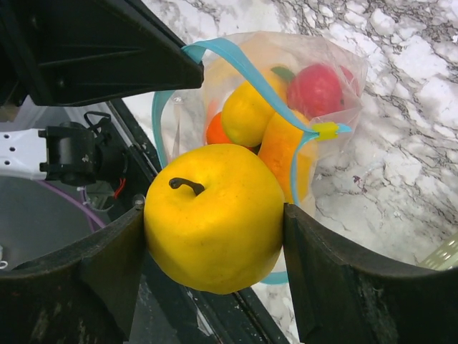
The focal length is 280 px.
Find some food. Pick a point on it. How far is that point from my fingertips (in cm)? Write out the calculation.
Where the fingertips would meet: pixel (220, 210), depth: about 14.9 cm
Food: pixel (213, 207), depth: about 12.0 cm
Ahead = object depth - fingertip depth = 12.0 - 14.9 = -2.9 cm
Right of the fingertips: about -0.2 cm
Down from the fingertips: about -0.5 cm
Total distance = sqrt(ahead^2 + right^2 + down^2) = sqrt((-2.9)^2 + (-0.2)^2 + (-0.5)^2) = 2.9 cm
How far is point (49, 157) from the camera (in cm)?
37.8
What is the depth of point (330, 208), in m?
0.369
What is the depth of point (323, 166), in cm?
37.7
